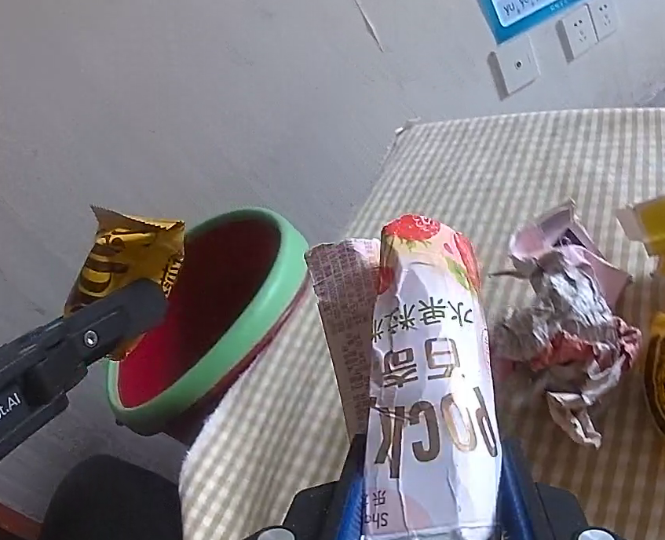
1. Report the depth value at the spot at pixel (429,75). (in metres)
It's roughly 0.696 m from the lens.
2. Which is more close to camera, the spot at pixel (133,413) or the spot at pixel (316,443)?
It's the spot at pixel (316,443).
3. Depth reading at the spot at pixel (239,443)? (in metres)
Roughly 0.316 m from the viewpoint.
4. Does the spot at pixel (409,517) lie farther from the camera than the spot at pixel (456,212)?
nope
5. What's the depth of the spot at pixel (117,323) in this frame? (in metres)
Around 0.161 m.
